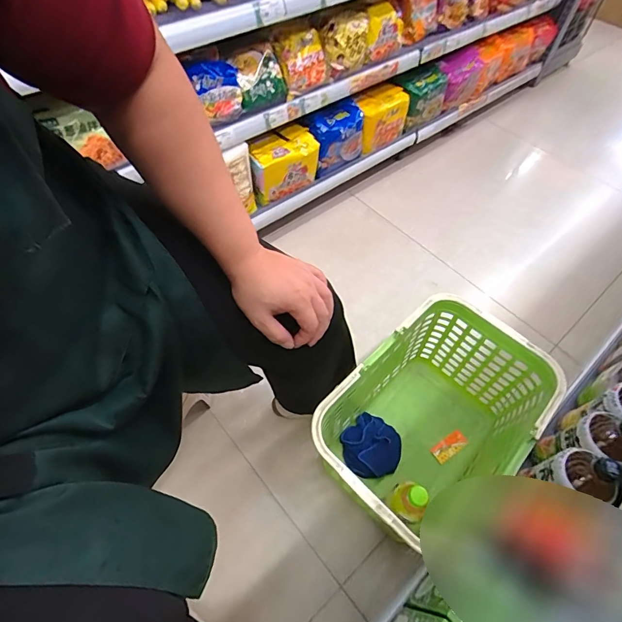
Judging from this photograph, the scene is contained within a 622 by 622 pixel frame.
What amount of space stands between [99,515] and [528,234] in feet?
4.675

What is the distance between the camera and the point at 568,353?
40.46 inches

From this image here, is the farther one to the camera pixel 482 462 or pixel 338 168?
pixel 338 168

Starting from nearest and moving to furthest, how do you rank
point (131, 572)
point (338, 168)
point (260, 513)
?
1. point (131, 572)
2. point (260, 513)
3. point (338, 168)

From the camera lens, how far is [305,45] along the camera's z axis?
3.127 feet

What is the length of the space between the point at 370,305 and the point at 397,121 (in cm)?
61.2

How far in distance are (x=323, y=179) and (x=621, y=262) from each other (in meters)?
0.950

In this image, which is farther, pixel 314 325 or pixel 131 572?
pixel 314 325

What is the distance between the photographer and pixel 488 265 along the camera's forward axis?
135.8 cm

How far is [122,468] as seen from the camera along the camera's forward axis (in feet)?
1.396

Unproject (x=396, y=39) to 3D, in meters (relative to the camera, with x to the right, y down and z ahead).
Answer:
(0.244, -0.777, 1.111)

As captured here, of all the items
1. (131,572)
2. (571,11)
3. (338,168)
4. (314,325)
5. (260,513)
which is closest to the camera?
(131,572)

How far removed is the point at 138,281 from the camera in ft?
1.337

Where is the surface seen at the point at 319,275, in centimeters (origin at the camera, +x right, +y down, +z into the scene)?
(1.0, -4.3, 47.0)

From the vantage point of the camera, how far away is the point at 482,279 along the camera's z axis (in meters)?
1.341

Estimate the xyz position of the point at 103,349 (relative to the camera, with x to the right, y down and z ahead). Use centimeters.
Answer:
(-21.7, 4.0, 40.5)

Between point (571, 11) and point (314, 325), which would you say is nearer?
point (314, 325)

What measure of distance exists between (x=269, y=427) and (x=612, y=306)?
1.014 metres

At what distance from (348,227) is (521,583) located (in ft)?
3.539

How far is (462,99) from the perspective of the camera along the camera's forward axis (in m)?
1.414

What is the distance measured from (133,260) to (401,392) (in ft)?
2.345

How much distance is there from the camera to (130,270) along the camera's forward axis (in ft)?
1.325

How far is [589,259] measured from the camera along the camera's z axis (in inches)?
48.16
